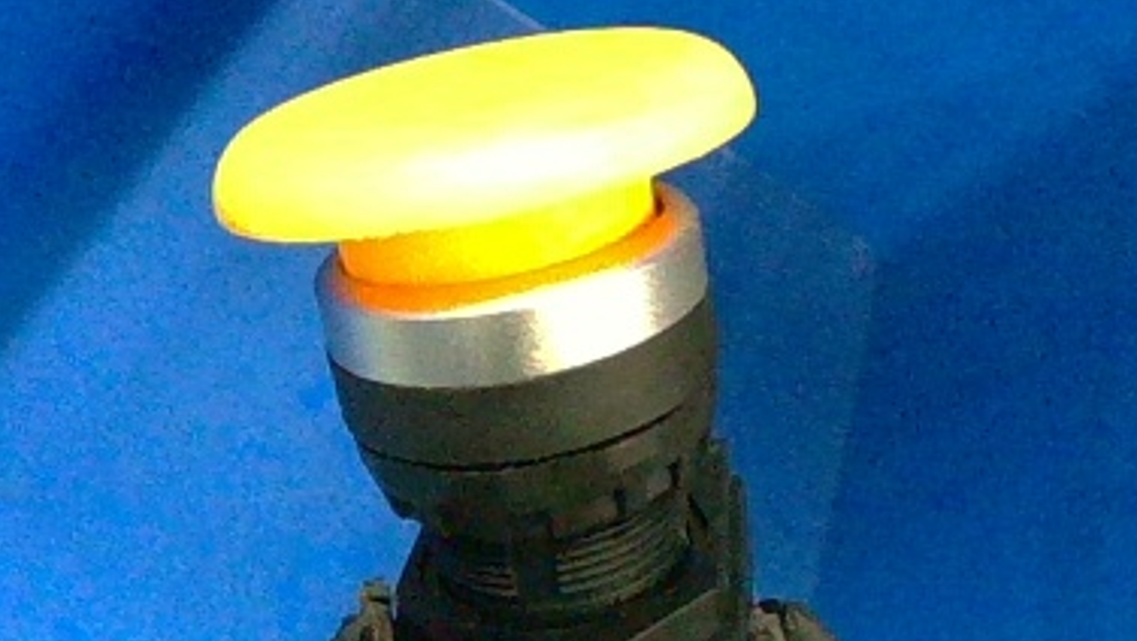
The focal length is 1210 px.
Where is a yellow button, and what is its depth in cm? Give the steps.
Location: (497, 158)
Edges: (220, 215), (754, 108)
Span in pixels = √((754 − 220)² + (215 − 108)²) = 545 px
Real span ≈ 3.8 cm
Distance = focal length × real span ÷ span in pixels = 1210 × 3.8 ÷ 545 = 8.4 cm
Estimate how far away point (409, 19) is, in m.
0.486
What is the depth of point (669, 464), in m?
0.088
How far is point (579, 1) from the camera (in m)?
0.500
